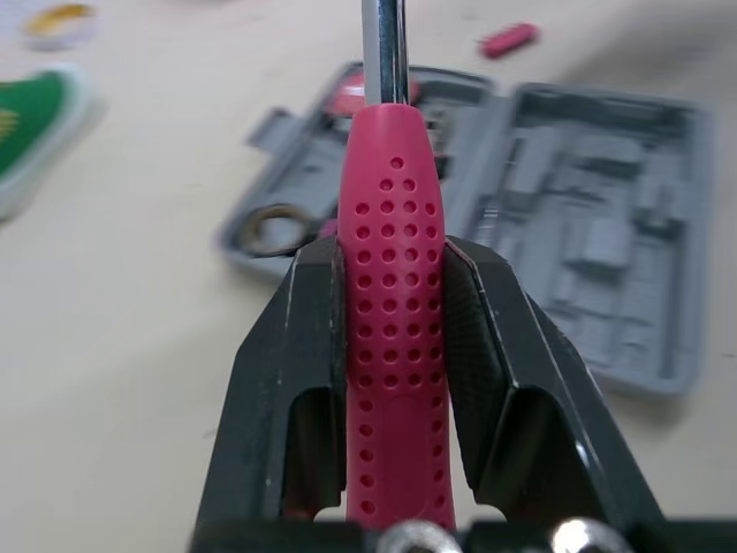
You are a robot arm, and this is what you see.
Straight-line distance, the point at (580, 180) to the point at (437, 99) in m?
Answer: 0.126
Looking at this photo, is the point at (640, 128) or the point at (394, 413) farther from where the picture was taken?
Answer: point at (640, 128)
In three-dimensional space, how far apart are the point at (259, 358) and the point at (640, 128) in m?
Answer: 0.302
